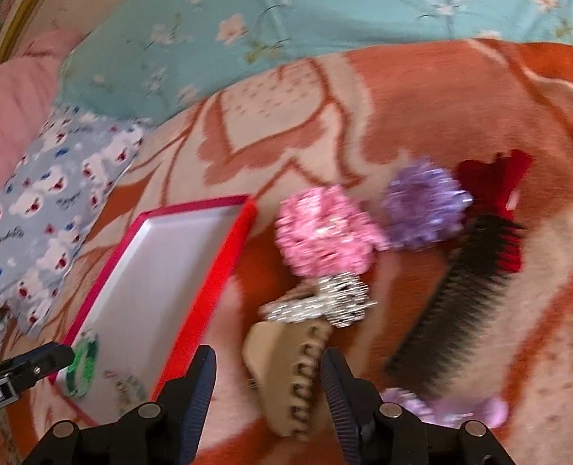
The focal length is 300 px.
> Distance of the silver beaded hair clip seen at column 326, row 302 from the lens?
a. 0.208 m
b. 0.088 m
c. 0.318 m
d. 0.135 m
a
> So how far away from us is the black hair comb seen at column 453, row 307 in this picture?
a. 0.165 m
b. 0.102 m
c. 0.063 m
a
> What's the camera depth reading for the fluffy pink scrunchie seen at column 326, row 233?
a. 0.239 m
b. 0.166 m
a
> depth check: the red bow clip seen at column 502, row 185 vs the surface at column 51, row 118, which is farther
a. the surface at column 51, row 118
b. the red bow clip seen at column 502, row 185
a
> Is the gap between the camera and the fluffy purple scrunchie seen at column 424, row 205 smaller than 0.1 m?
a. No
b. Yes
a
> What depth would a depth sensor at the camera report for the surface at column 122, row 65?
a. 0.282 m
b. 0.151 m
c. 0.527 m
c
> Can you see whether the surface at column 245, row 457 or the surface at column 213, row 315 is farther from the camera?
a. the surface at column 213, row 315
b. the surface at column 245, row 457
a
